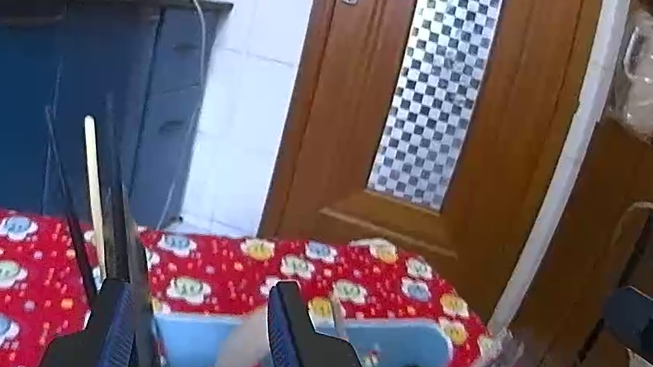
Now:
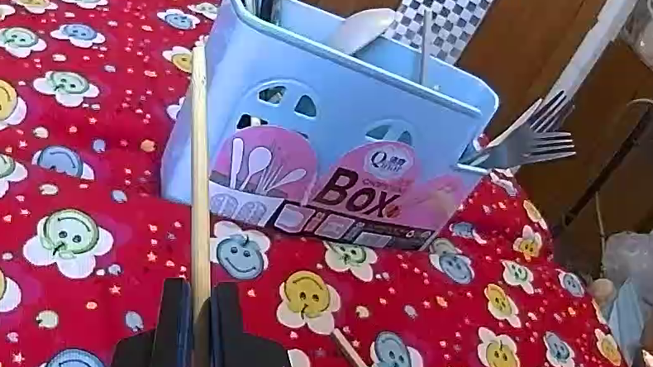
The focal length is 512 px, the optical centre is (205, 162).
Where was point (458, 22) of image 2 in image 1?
[441, 149]
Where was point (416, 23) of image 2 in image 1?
[399, 162]
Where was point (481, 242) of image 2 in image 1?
out of view
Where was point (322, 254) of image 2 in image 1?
out of view
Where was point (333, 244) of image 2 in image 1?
out of view
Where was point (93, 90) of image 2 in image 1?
out of view
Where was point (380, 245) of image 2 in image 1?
out of view
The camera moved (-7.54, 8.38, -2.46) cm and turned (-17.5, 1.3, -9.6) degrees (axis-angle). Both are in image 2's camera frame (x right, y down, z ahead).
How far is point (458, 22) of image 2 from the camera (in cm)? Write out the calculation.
Match in image 1: (441, 149)
Lens distortion: too large to triangulate
Estimated depth ≈ 141.5 cm
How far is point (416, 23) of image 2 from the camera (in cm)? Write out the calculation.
Match in image 1: (399, 162)
Lens distortion: too large to triangulate
Estimated depth ≈ 148.2 cm
